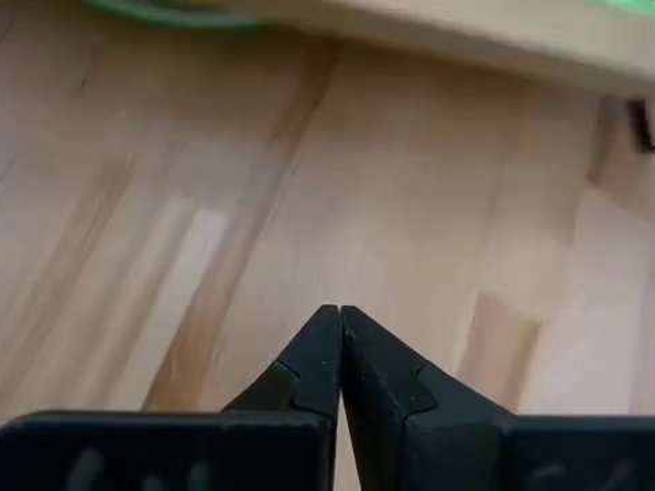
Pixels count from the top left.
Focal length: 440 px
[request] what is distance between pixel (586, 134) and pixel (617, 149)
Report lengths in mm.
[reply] 21 millimetres
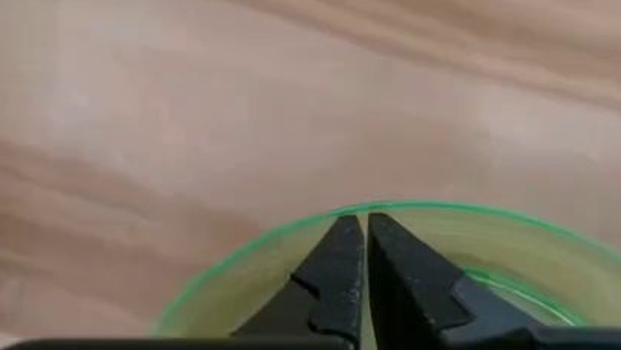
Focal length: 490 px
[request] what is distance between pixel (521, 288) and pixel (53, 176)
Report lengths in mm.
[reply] 127 millimetres
